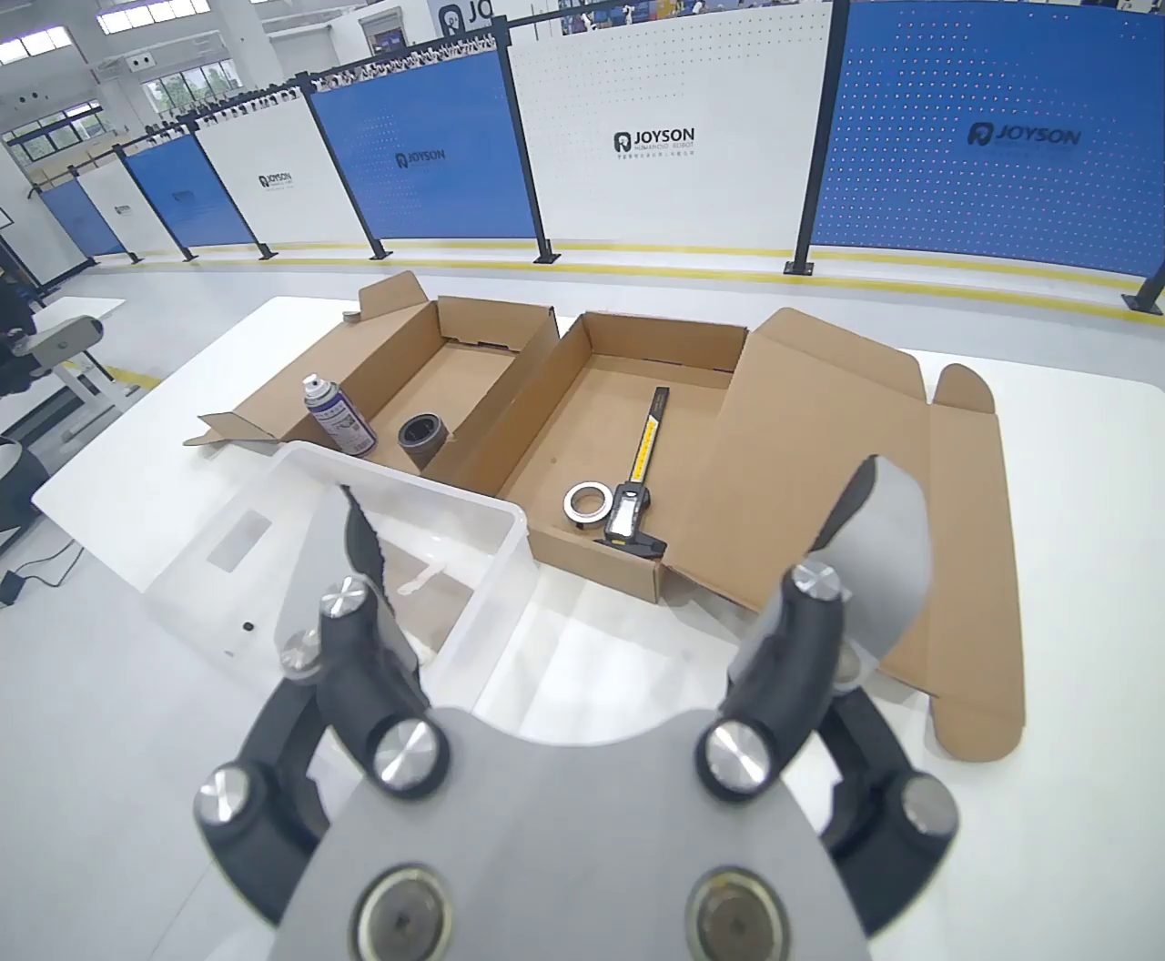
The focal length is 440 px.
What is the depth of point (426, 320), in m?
0.67
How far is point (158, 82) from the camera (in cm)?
340.4
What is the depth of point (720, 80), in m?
1.78
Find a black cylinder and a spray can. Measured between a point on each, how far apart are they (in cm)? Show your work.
Black cylinder: at (422, 435), depth ~ 49.0 cm
Spray can: at (329, 405), depth ~ 49.9 cm
Difference in the image plane ~ 12.0 cm
Depth difference = 49.9 - 49.0 = 0.9 cm
Straight-line distance = sqrt(difference in the image plane**2 + depth difference**2) = sqrt(12.0**2 + 0.9**2) = 12.0 cm
